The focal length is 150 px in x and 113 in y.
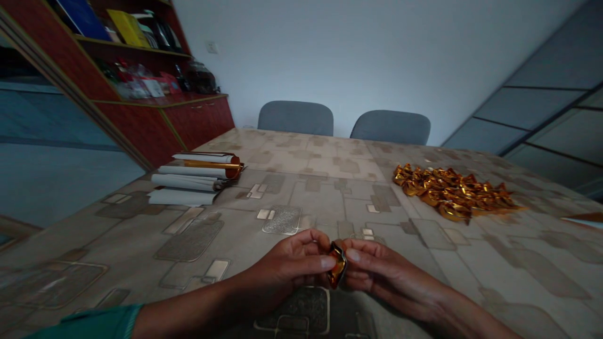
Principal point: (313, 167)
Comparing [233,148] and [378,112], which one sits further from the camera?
[378,112]

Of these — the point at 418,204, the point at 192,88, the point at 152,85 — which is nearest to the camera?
the point at 418,204

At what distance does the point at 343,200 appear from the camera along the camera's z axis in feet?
1.188

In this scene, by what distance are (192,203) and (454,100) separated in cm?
220.8

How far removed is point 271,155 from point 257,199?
242 mm

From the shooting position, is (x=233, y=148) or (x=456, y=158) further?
(x=456, y=158)

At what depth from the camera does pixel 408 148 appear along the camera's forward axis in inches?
28.00

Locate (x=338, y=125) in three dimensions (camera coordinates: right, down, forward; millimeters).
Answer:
(284, -642, 1693)

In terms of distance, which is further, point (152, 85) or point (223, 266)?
point (152, 85)

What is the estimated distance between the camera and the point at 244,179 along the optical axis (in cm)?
40.0

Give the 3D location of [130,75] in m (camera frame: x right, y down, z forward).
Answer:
(-1.177, -0.790, 0.952)

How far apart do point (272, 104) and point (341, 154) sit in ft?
1.590

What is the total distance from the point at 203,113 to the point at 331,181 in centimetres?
143.0

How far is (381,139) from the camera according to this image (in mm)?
771

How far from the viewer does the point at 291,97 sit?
164.4 centimetres

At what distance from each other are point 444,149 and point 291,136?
30.10 inches

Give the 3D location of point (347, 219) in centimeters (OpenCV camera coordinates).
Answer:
(7.4, 14.6, 31.5)

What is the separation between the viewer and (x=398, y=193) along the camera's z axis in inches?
15.98

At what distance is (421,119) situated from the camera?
758 millimetres

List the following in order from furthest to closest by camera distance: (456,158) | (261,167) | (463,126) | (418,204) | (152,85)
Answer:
(463,126)
(152,85)
(456,158)
(261,167)
(418,204)

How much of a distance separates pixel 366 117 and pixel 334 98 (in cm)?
97.3

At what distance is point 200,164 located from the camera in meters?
0.387

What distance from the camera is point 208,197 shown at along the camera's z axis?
1.056 ft
